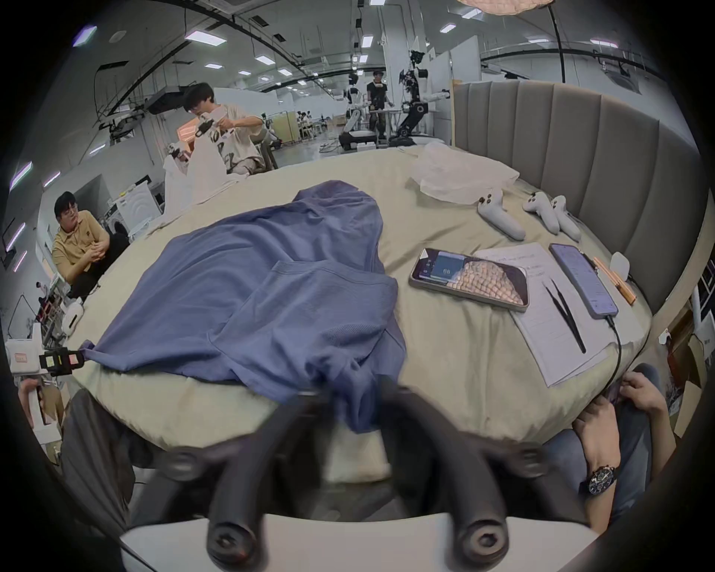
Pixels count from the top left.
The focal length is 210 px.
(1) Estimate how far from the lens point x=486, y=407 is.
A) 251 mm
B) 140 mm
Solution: B
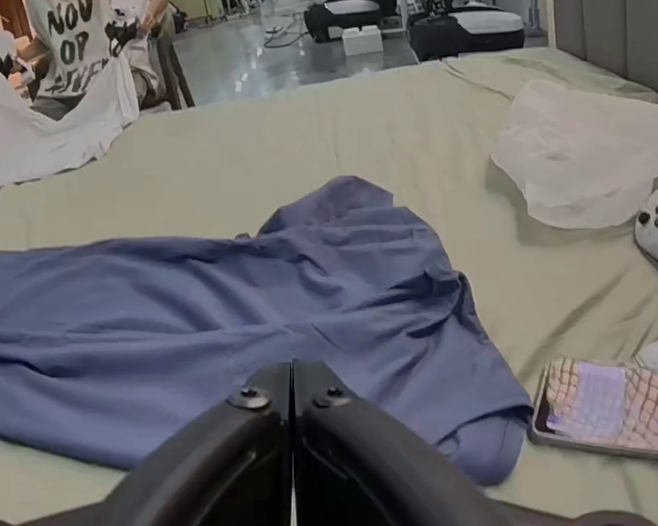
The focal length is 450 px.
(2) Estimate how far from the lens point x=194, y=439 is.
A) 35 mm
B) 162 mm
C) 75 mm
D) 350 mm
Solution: C
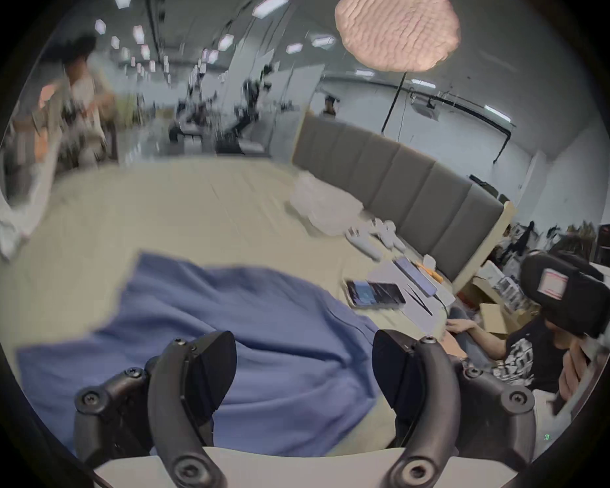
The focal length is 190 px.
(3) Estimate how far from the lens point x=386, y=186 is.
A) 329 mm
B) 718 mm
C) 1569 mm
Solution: B
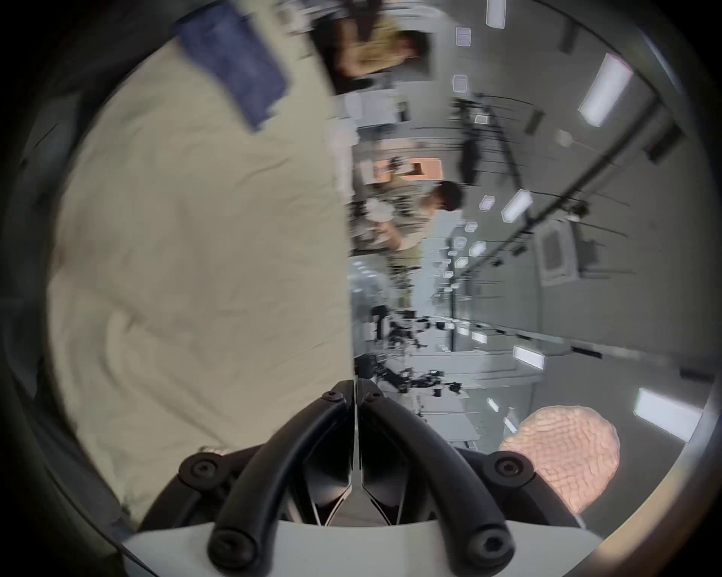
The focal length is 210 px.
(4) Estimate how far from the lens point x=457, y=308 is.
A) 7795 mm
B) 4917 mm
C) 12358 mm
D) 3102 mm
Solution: B
